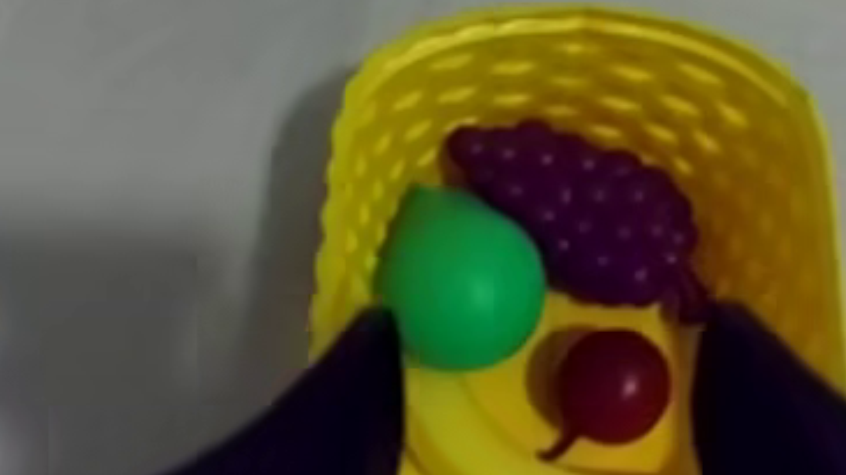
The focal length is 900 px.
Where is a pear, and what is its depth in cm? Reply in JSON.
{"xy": [457, 281], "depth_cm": 35.0}
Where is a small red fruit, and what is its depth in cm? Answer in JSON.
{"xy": [615, 381], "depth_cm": 36.5}
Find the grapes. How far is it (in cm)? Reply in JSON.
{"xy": [587, 209], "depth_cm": 39.3}
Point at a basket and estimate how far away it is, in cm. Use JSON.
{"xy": [775, 163], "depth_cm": 37.8}
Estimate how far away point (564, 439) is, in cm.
36.6
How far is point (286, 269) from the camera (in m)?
0.416
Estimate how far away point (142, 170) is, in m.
0.432
